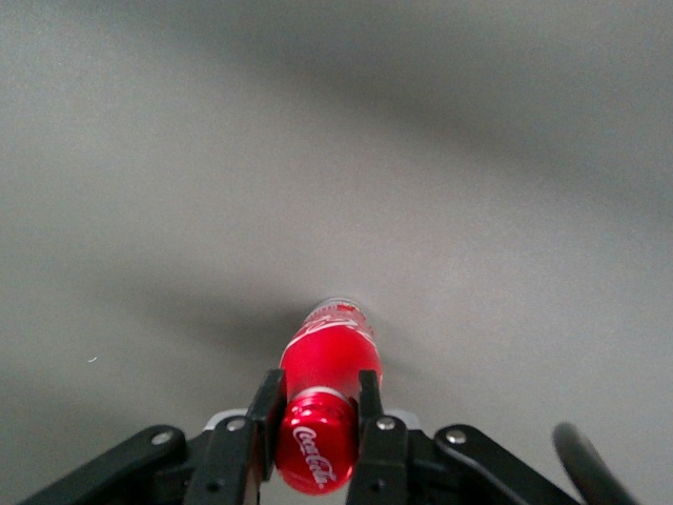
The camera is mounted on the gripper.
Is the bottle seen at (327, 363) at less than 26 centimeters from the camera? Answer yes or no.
Yes
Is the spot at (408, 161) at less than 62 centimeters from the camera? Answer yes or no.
Yes
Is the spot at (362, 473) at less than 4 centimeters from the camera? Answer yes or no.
No
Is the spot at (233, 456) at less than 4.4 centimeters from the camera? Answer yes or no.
No
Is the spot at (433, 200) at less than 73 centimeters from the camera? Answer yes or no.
Yes
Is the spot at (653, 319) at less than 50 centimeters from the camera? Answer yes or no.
Yes
